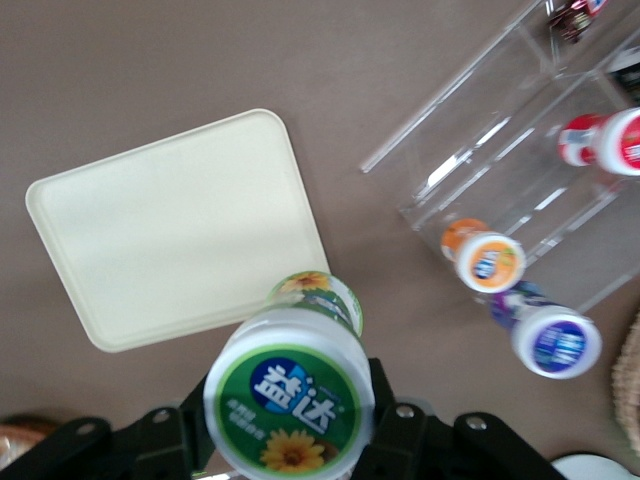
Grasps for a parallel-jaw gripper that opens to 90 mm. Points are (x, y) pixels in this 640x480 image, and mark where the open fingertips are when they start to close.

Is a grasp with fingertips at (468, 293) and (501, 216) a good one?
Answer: Yes

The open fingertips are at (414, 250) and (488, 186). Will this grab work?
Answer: No

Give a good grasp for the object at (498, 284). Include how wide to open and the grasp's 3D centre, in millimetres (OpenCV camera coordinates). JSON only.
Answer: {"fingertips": [[452, 283], [511, 226]], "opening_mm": 76, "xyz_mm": [151, 14, 369]}

